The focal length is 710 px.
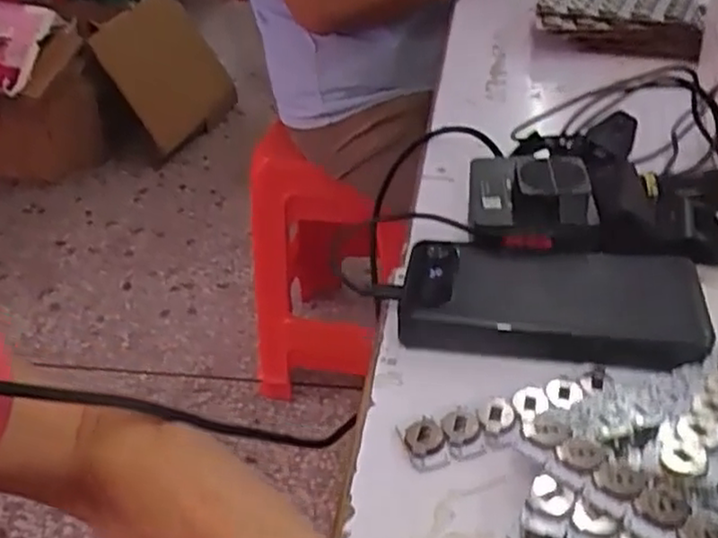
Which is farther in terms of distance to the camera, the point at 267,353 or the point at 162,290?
the point at 162,290

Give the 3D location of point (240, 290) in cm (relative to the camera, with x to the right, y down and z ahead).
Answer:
(-29.8, 5.5, 178.4)

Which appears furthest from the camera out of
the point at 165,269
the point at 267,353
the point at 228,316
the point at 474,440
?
the point at 165,269

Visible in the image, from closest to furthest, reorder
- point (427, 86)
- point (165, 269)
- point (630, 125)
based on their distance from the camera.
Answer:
point (630, 125) < point (427, 86) < point (165, 269)

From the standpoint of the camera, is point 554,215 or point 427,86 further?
point 427,86

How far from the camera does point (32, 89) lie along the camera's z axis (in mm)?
2039

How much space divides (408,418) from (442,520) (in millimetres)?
54

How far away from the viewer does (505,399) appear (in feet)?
1.123

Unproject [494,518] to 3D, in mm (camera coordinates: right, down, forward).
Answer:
(56, 104, 295)

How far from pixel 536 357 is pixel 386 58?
2.255 feet

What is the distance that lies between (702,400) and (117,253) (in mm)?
1843

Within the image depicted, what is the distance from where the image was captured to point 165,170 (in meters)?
2.349

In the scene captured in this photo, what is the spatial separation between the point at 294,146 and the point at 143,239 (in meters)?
1.148

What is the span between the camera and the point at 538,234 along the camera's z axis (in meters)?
0.412

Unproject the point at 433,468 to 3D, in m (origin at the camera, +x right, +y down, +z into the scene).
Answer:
(0.033, 0.089, 0.317)

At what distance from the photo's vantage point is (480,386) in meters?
0.354

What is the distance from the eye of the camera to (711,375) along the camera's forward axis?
0.330 m

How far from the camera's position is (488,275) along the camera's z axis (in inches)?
15.50

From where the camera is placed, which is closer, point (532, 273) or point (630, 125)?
point (532, 273)

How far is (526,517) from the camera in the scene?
0.280 m

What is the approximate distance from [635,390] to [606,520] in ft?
0.269

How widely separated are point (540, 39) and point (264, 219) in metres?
0.671

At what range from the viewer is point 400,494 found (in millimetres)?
308
